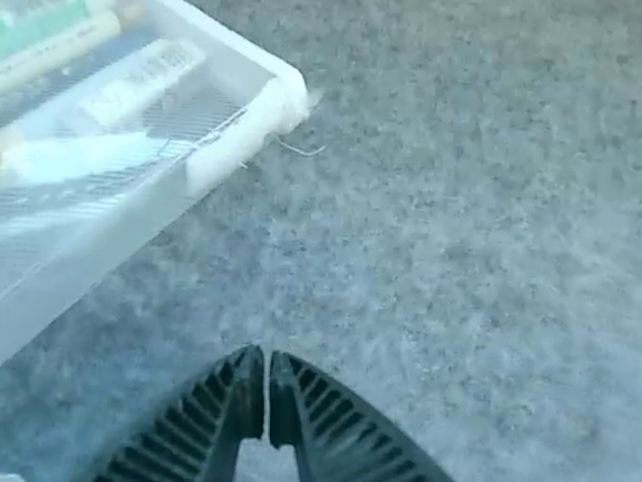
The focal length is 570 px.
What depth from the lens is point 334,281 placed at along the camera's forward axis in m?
0.198

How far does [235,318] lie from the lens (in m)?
0.184

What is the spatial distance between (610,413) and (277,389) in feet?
0.430

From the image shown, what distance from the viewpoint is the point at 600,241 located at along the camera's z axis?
229 millimetres

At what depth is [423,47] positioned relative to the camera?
271 millimetres

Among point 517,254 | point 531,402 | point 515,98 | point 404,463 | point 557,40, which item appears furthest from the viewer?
point 557,40

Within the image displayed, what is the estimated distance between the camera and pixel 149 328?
177 mm

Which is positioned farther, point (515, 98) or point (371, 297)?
point (515, 98)

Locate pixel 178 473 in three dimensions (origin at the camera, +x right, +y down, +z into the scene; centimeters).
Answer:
(-2.2, 3.7, 9.0)

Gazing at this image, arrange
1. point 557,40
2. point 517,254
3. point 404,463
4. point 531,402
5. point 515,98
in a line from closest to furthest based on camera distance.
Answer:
point 404,463 → point 531,402 → point 517,254 → point 515,98 → point 557,40

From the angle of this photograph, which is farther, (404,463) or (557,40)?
(557,40)

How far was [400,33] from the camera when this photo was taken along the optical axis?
0.897ft

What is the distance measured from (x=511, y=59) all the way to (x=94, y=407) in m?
0.236

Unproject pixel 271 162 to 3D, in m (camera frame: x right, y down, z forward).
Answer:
(-0.019, -0.030, 0.220)

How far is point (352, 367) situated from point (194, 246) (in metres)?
0.067

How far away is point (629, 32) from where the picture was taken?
1.015 feet

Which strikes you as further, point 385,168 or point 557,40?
point 557,40

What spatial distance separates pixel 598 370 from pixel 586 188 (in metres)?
0.082

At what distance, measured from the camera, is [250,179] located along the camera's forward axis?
21.4cm

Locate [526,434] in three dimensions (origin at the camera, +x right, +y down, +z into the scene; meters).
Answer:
(0.065, 0.061, 0.182)

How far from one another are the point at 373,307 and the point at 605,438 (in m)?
0.084

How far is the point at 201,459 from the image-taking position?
0.095 metres

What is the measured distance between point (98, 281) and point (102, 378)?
32mm
